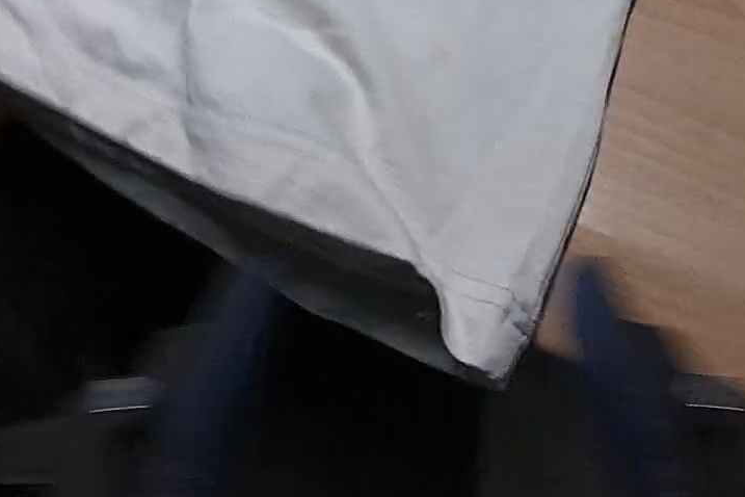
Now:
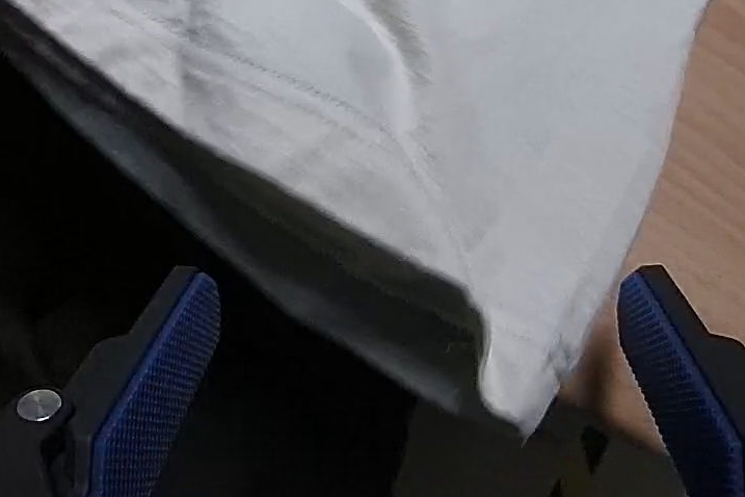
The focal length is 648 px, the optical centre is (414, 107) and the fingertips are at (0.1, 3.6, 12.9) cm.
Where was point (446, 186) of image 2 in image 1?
[405, 187]
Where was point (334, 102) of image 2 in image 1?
[298, 134]
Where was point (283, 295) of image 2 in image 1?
[301, 297]
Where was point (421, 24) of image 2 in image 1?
[370, 55]
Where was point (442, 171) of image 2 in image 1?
[401, 175]
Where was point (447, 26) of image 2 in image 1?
[398, 52]
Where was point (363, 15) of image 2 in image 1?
[325, 56]
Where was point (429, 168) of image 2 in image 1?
[388, 175]
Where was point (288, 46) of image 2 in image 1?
[260, 95]
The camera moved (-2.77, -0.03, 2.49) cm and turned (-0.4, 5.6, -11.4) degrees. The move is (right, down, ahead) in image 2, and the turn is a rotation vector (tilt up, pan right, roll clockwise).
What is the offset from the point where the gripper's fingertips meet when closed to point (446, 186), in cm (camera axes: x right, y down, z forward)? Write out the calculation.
Match in image 1: (405, 187)
Lens distortion: small
With the camera's turn undone = (405, 187) rotated by (0.4, -5.6, 11.4) degrees = (326, 173)
Disparity in x = 326 − 446 = -120 px
Pixels from centre = 326 − 414 = -88 px
Depth = (focal length × move right − pixels from centre × move ahead) / disparity = (648 × (-2.77) − (-88) × 2.49) / (-120) = (-1794.96 − (-219.12)) / (-120) = -1575.84 / (-120) = 13.1 cm
Right of the camera = (x − centre x) × depth / focal length = (446 − 414) × 13.1 / 648 = 0.6 cm
Down from the camera = (y − centre y) × depth / focal length = (186 − 107) × 13.1 / 648 = 1.6 cm
From the fingertips = (right, down, depth) − fingertips = (0.6, 1.6, 13.1) − (0.1, 3.6, 12.9) = (0.5, -2.0, 0.2) cm
Between the fingers? no
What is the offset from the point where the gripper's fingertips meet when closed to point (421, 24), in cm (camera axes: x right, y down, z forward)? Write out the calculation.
Match in image 1: (370, 55)
Lens distortion: small
With the camera's turn undone = (370, 55) rotated by (0.4, -5.6, 11.4) degrees = (318, 36)
Disparity in x = 318 − 421 = -103 px
Pixels from centre = 318 − 414 = -96 px
Depth = (focal length × move right − pixels from centre × move ahead) / disparity = (648 × (-2.77) − (-96) × 2.49) / (-103) = (-1794.96 − (-239.04)) / (-103) = -1555.92 / (-103) = 15.1 cm
Right of the camera = (x − centre x) × depth / focal length = (421 − 414) × 15.1 / 648 = 0.2 cm
Down from the camera = (y − centre y) × depth / focal length = (24 − 107) × 15.1 / 648 = -1.9 cm
From the fingertips = (right, down, depth) − fingertips = (0.2, -1.9, 15.1) − (0.1, 3.6, 12.9) = (0.1, -5.5, 2.2) cm
Between the fingers? no
